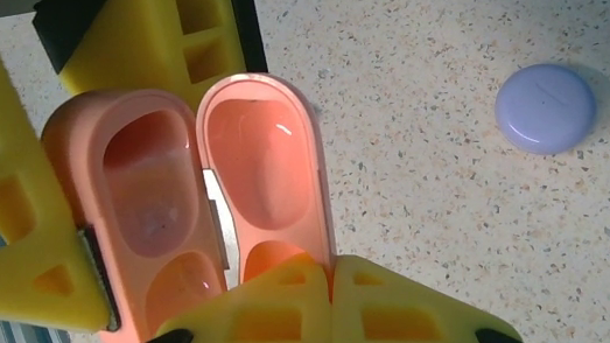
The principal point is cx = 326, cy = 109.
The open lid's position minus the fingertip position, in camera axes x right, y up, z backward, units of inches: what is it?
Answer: -0.5, 1.0, 0.3
